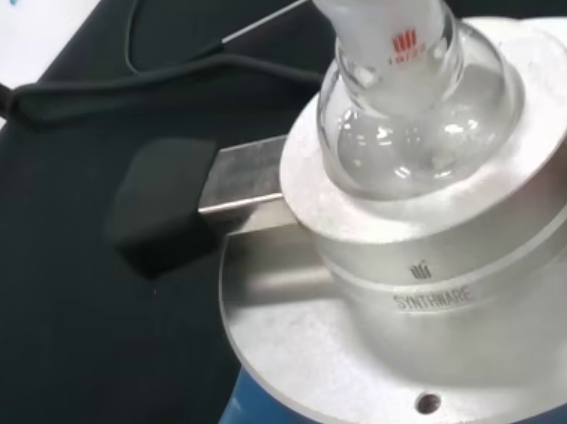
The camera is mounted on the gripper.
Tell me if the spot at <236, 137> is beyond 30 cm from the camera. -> Yes.
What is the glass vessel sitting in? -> It is sitting in a round, silver metal block.
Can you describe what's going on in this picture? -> This is a close-up of what looks like a laboratory setup, with clear glassware held in a silver metal block on a wider round metal plate. A black handle sticks out from the side of the block, and a dark cable and a thin metal rod lie against a black surface in the background.
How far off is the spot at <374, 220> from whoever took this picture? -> Maybe 22 cm.
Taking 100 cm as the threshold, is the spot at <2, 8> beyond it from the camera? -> Yes.
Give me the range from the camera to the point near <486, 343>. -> About 23 cm.
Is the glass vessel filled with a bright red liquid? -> No, it isn't.
